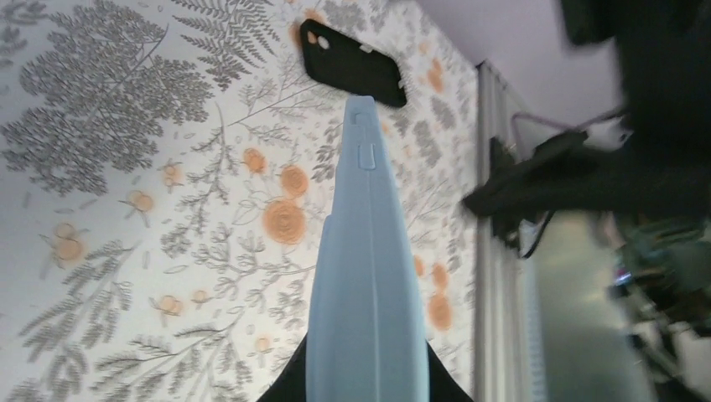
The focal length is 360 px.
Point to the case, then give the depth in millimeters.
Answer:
(354, 66), 431 millimeters

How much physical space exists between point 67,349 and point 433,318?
1.000 feet

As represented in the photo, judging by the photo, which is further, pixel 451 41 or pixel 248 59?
pixel 451 41

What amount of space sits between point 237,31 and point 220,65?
0.050 m

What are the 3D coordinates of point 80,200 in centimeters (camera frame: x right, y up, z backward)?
(-16.1, 0.0, -20.9)

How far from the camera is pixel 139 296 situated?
0.213 meters

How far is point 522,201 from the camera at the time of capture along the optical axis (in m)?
0.134

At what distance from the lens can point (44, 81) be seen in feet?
0.714

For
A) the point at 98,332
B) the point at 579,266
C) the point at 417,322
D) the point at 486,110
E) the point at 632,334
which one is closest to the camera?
the point at 417,322

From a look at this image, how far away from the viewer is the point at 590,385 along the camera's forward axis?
22.59 inches

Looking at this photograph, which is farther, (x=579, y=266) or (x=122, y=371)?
(x=579, y=266)

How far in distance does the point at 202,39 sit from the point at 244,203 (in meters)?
0.147

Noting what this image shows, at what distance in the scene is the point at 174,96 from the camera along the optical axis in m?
0.270

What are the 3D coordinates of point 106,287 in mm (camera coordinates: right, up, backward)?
(-142, -50, -204)

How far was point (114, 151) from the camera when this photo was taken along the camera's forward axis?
23.0 cm

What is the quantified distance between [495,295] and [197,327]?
1.236 ft

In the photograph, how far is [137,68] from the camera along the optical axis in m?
0.259

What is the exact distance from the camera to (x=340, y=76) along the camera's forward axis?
40.9 cm
